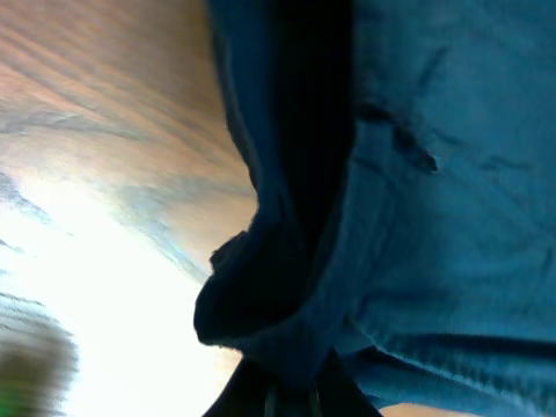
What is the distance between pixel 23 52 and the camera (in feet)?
0.596

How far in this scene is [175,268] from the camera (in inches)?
8.74

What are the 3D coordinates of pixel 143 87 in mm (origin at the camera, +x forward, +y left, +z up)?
(200, 71, 64)

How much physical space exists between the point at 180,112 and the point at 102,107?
0.127ft

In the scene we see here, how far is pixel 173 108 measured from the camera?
0.678 feet

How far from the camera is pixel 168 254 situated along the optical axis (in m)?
0.219

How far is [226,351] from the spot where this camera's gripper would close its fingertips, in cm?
16.1

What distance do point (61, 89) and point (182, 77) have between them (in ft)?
0.194

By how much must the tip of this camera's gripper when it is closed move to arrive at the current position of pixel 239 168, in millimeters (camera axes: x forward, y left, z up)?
(128, 25, 58)

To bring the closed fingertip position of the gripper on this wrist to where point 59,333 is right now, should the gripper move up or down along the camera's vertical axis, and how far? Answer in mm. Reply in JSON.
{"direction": "down", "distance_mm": 35}

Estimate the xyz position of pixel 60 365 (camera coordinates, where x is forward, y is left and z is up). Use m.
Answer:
(0.212, 0.121, -0.088)

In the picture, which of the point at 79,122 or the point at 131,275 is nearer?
the point at 79,122

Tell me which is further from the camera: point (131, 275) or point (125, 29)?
point (131, 275)

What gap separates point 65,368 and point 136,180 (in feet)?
0.374

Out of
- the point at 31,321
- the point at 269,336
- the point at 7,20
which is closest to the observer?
the point at 269,336

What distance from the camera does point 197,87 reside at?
20.8cm

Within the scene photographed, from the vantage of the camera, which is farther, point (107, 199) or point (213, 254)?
point (213, 254)

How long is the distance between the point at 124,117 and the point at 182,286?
0.101 m

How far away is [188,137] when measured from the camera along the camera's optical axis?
0.212m

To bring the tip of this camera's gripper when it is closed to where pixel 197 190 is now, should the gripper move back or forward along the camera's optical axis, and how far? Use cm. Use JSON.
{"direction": "forward", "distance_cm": 12.3}

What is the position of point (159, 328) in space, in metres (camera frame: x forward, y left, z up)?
(0.225, 0.071, -0.071)

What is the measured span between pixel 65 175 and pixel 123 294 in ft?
0.237

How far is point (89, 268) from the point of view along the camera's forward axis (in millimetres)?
208

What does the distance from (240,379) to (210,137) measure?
6.60 inches

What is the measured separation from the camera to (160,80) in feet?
0.663

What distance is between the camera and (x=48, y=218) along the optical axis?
0.197 metres

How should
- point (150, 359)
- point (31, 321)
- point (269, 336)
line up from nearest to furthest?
point (269, 336) < point (31, 321) < point (150, 359)
